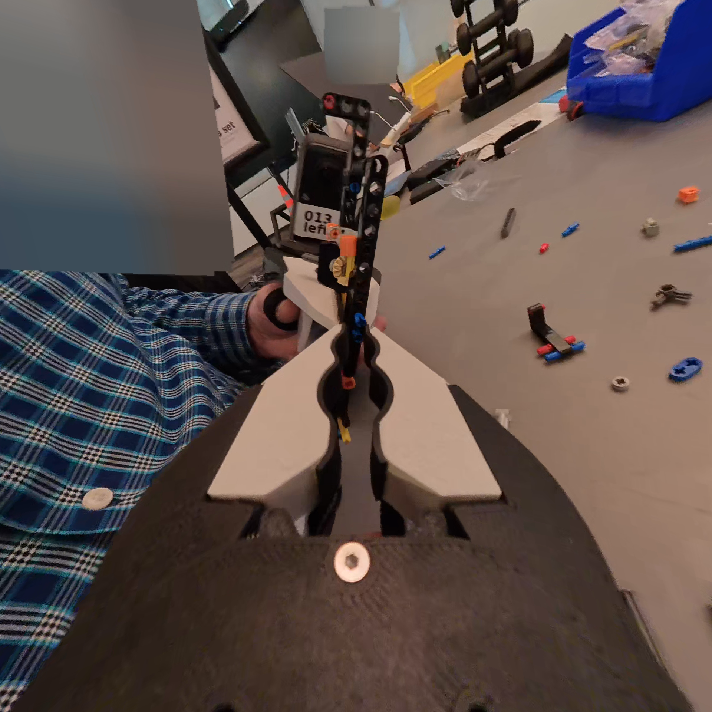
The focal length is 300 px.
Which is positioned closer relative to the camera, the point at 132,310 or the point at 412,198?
the point at 132,310

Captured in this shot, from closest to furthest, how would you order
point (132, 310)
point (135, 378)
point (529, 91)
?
point (135, 378) < point (132, 310) < point (529, 91)

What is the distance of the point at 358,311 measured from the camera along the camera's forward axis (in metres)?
0.15

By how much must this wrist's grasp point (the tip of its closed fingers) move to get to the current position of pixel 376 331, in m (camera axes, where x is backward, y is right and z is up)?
(0.028, 0.008, -0.005)

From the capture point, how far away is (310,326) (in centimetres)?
19.4

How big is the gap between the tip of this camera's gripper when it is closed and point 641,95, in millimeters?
467

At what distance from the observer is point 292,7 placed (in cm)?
254.6

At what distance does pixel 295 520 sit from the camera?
0.07 metres

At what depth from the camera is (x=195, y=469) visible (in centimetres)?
6.8

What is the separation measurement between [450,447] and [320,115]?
12.601 ft

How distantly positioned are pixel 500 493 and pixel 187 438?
192 mm

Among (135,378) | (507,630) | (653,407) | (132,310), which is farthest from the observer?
(132,310)

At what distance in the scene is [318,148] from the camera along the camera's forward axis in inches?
8.86

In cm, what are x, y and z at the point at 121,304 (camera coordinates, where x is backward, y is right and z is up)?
(-24.9, -19.5, 4.3)

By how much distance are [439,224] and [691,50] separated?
28.2cm

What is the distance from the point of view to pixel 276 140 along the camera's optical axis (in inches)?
125.18

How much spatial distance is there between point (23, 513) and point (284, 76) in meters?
3.88

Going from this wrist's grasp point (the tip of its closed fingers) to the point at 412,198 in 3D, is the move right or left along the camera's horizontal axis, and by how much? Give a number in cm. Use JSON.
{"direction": "right", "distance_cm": 11.5}

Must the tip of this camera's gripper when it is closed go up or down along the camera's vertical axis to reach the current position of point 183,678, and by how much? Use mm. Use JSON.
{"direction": "down", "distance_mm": 56}

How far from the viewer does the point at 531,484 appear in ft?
0.22

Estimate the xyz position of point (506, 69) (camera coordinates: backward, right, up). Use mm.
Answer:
(-851, 428, 815)

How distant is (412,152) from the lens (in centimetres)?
105.8

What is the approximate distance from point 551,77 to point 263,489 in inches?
48.54

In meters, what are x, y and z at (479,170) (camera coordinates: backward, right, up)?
(-0.526, 0.217, 0.327)

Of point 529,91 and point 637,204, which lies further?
point 529,91

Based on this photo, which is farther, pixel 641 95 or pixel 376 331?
pixel 641 95
